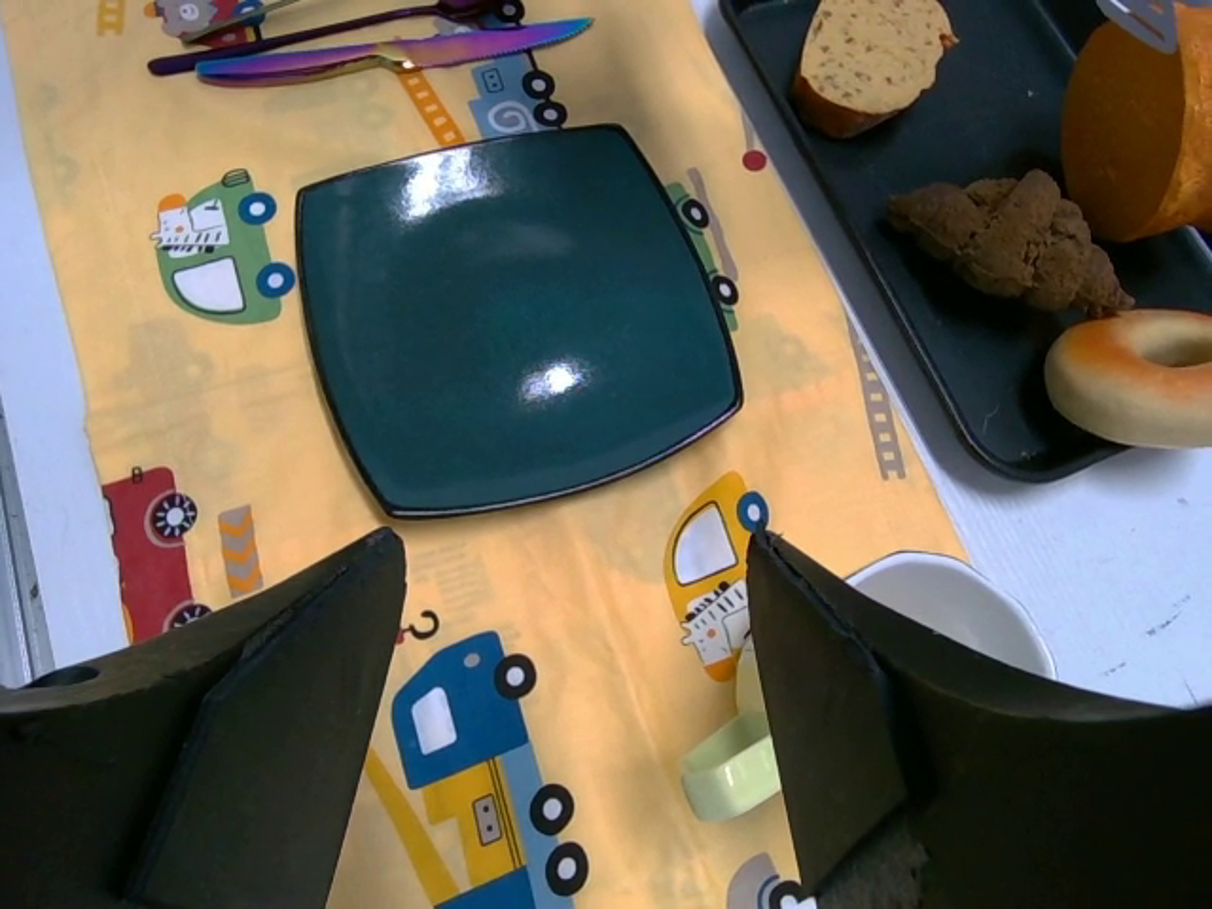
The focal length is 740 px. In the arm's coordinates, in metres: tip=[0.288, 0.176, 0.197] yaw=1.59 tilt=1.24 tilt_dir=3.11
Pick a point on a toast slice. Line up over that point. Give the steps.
Toast slice: at (873, 52)
Going straight down, the gripper lands at: (534, 646)
Gap right in the image ≈ 0.176 m
Gap up in the image ≈ 0.328 m
Image right, in the arm's axes = (cos(yaw), sin(yaw)) = (cos(1.59), sin(1.59)) = (-0.019, 1.000)
Image up, in the arm's axes = (-sin(yaw), cos(yaw)) = (-1.000, -0.019)
Move = gap right × image right + gap up × image up = 0.176 × (-0.019, 1.000) + 0.328 × (-1.000, -0.019) = (-0.331, 0.170) m
Goal = tip + move = (0.288, 0.176) + (-0.331, 0.170) = (-0.043, 0.346) m
Distance to move = √((-0.331)² + 0.170²) = 0.372 m
Lined up before moving (within 0.02 m)? 0.372 ≥ 0.02, so no
